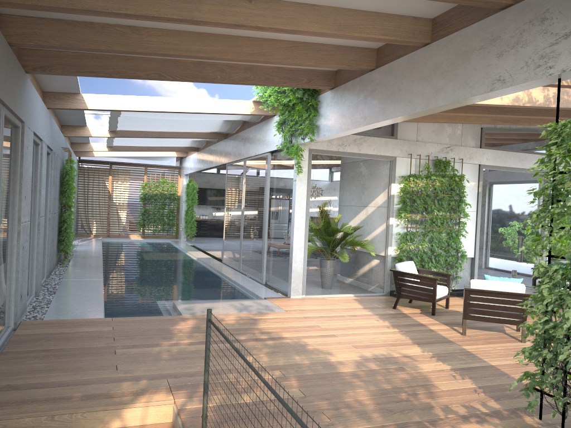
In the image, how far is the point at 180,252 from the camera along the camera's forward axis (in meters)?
16.3

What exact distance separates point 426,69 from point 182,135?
30.2 ft

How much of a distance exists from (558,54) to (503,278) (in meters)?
3.66

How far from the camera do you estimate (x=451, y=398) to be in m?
4.32

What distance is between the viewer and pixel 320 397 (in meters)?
4.21

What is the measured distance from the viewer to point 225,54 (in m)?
5.62

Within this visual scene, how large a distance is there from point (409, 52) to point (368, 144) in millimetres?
3578

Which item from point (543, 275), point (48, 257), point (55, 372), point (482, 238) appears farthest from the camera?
point (482, 238)

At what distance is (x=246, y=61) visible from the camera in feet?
18.9

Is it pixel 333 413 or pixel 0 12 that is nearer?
pixel 333 413

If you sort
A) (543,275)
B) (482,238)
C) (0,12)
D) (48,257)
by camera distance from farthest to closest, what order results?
(482,238), (48,257), (0,12), (543,275)

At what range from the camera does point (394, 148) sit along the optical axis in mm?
9352

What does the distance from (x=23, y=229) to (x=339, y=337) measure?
4181mm

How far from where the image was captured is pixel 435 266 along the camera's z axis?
9.61 m

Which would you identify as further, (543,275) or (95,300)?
(95,300)

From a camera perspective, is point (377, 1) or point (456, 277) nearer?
point (377, 1)

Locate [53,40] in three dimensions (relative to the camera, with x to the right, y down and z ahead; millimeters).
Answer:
(-2342, -1756, 4999)

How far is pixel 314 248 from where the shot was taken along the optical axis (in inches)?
350

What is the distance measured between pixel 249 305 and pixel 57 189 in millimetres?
5513

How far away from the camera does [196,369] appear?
15.6ft

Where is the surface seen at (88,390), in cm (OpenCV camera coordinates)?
(-164, 147, 412)

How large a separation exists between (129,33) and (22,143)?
1.96m

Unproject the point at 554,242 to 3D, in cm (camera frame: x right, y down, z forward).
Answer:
(207, 22, 380)
